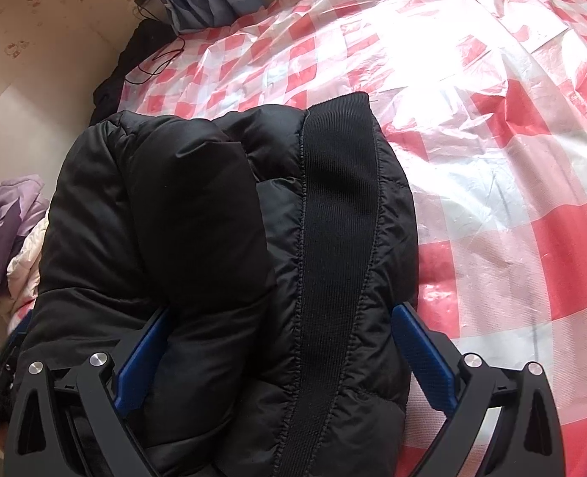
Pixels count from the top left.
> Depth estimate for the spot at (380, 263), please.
12.3 cm.
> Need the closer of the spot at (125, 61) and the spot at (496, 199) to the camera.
The spot at (496, 199).
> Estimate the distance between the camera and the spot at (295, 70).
34.6 cm.
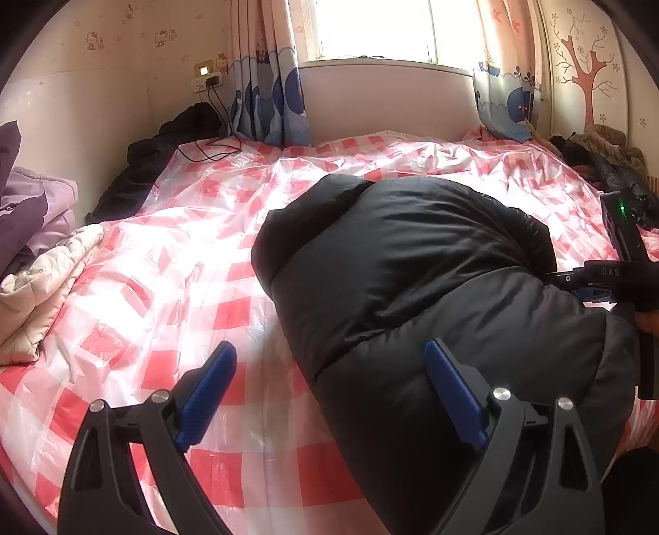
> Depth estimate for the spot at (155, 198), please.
55.6 cm.
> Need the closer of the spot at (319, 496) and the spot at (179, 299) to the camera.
The spot at (319, 496).
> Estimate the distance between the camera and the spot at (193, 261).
43.7 cm.
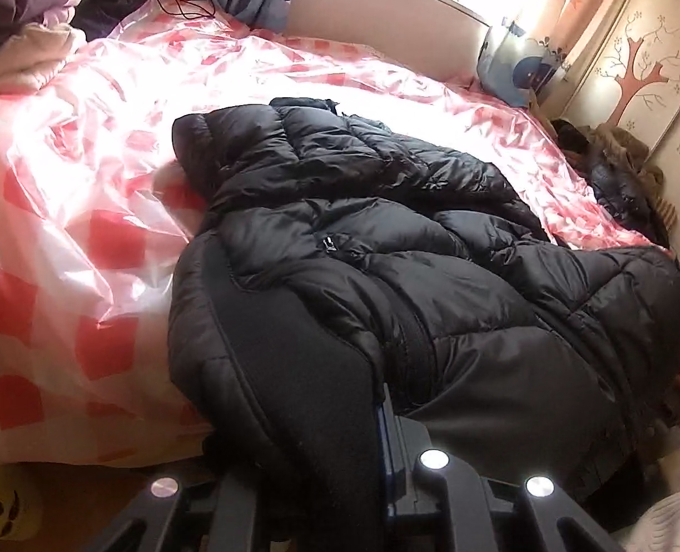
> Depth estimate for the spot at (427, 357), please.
13.6 cm.
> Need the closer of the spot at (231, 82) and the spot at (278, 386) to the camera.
The spot at (278, 386).
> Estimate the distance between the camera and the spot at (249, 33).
91.9 cm.
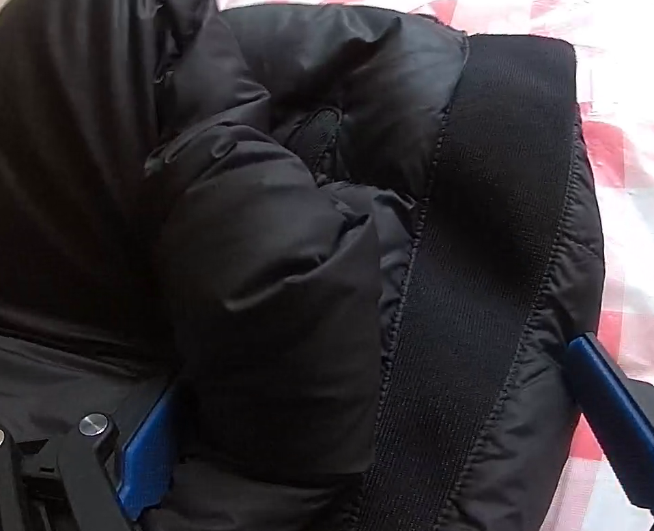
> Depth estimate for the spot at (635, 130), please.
16.9 cm.
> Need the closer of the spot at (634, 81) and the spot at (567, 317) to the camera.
The spot at (567, 317).
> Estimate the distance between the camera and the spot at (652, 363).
13.7 cm.
